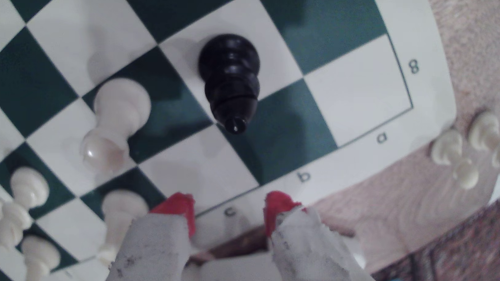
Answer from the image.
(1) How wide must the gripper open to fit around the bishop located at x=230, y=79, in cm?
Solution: About 1.7 cm.
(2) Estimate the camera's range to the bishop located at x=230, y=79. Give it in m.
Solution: About 0.108 m.
